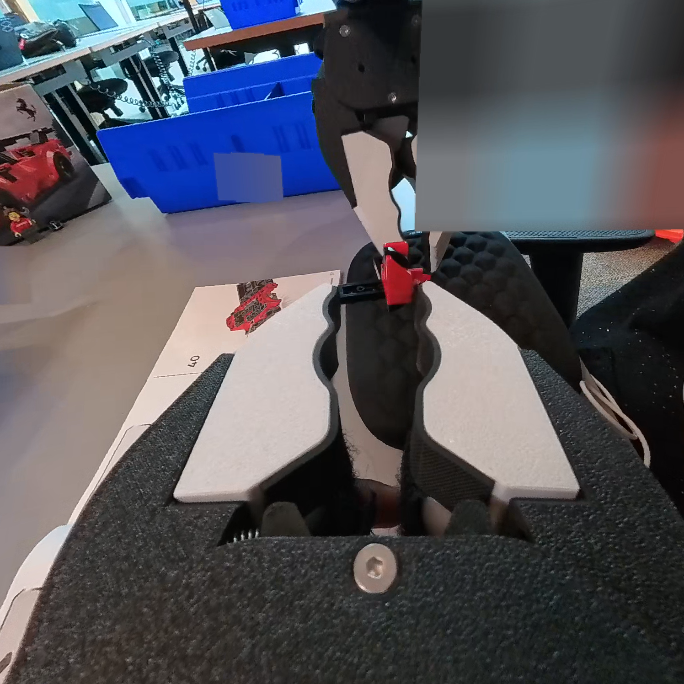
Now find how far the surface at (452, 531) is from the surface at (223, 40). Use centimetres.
186.0
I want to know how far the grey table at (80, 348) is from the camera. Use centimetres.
31.0
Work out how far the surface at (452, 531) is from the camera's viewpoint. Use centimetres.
5.8
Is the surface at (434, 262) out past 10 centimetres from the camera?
yes
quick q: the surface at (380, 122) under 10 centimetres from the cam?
no
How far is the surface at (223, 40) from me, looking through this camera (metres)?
1.392
